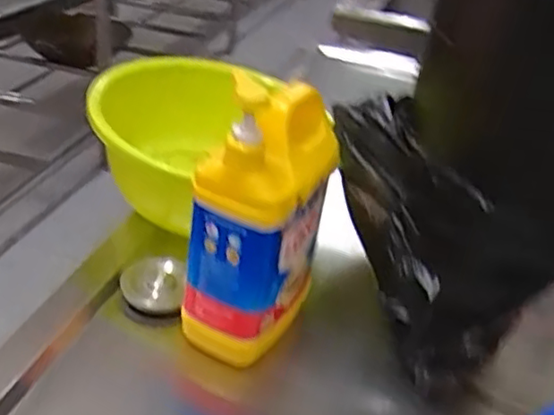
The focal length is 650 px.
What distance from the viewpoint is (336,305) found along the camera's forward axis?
0.872 m

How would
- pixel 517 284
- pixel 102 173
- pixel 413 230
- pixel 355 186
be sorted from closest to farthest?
1. pixel 517 284
2. pixel 413 230
3. pixel 355 186
4. pixel 102 173

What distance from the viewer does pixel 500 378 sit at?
2.100ft

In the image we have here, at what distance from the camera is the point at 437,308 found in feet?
2.097

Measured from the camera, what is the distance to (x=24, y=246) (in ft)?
6.728

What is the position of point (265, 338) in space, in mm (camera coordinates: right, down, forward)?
(-11, 127, 627)

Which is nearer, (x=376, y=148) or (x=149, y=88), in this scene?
(x=376, y=148)

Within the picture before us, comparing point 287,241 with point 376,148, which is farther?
point 376,148

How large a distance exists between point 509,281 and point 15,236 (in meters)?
1.808

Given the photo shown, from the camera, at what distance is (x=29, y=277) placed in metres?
1.996

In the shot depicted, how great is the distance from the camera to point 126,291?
2.237 feet

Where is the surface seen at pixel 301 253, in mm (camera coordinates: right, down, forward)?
(24, 46, 641)

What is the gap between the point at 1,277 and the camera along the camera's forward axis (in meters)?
1.953

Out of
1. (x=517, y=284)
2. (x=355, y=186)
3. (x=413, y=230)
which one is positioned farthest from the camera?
(x=355, y=186)

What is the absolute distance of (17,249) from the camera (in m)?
2.041

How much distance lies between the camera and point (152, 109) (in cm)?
113.6

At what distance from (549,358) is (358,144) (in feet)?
0.939

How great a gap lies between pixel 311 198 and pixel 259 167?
76 millimetres

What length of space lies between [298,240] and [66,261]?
5.426ft

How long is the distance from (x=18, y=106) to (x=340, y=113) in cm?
195.9

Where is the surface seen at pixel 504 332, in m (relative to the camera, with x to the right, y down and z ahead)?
(0.206, 0.113, 0.594)

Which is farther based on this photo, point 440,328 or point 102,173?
point 102,173

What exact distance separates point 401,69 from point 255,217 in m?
0.969
